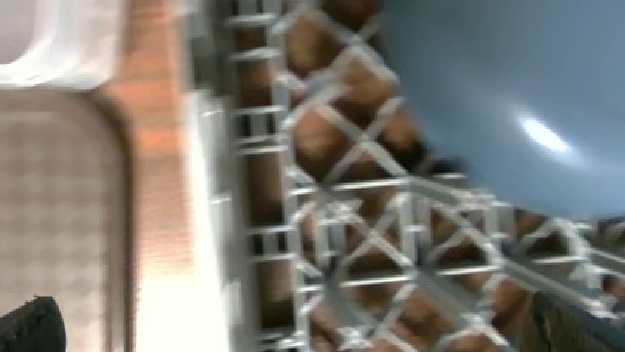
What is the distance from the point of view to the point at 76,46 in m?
0.20

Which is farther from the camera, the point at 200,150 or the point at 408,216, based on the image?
the point at 408,216

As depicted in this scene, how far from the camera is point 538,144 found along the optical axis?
186mm

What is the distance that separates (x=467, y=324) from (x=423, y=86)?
15.2cm

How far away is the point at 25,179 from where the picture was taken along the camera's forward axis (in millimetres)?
266

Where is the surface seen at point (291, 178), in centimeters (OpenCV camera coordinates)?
(-1.2, 0.1, 26.9)

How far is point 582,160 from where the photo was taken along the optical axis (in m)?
0.19

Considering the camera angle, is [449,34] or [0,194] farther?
[0,194]

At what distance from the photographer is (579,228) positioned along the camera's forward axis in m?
0.29

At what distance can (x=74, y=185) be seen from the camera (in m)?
0.27

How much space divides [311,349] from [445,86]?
0.553 feet

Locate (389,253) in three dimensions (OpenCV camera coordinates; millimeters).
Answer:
(43, 43, 275)

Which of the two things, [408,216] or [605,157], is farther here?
[408,216]

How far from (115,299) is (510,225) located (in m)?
0.23

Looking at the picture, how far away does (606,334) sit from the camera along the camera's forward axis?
0.08 meters

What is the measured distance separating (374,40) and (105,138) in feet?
0.54

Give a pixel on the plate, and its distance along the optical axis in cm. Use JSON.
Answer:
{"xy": [584, 46], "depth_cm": 18.0}

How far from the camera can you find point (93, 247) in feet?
0.90
